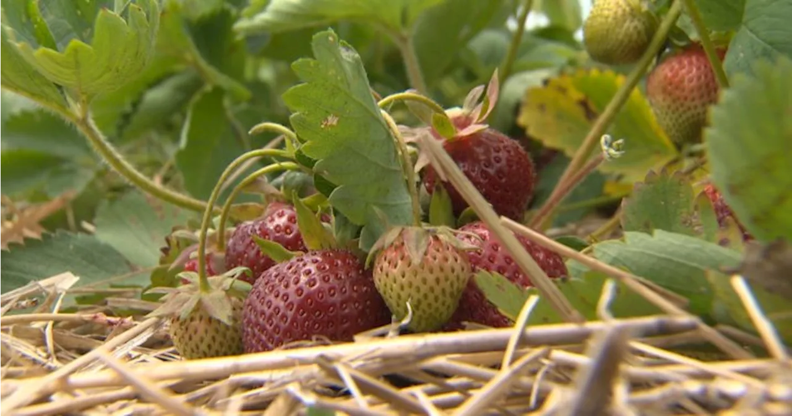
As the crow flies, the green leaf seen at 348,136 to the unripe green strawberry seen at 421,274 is 3.6cm.
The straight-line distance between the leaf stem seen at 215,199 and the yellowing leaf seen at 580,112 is 17.0cm.
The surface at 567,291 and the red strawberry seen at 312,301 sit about 5.8cm from each other.
